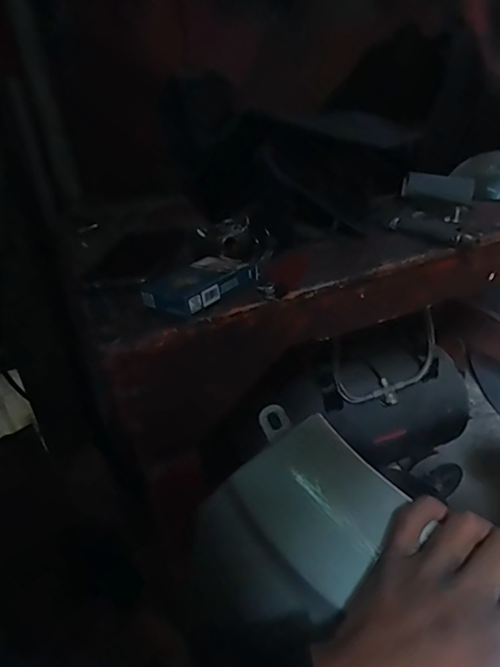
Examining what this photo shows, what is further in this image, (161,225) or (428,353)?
(428,353)

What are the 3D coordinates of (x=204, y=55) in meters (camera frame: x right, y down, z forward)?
(-0.073, -0.450, 0.862)

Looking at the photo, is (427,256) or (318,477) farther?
(427,256)

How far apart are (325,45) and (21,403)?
89.4cm

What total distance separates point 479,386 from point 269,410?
3.296 feet

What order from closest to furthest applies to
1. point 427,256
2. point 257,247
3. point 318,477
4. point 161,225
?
point 318,477
point 427,256
point 257,247
point 161,225

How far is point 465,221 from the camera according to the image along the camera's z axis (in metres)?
0.536

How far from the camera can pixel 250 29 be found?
3.080 feet

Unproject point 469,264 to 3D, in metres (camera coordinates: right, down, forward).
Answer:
(0.203, -0.064, 0.492)

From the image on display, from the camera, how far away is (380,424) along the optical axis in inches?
36.96

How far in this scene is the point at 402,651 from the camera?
25.4cm

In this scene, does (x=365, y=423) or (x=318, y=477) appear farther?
(x=365, y=423)

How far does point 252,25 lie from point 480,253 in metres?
0.679

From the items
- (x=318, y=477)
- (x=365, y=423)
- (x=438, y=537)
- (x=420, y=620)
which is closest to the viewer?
(x=420, y=620)

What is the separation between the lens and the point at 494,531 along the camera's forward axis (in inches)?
11.08

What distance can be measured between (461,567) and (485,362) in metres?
1.050

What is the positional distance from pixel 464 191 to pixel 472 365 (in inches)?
30.92

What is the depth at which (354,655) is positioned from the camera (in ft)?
0.854

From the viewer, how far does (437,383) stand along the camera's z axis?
96.3 cm

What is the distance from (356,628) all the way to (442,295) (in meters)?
0.321

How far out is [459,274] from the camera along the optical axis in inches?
19.43

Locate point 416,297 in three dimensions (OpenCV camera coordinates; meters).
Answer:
(0.152, -0.033, 0.489)

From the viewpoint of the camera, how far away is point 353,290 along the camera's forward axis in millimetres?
459
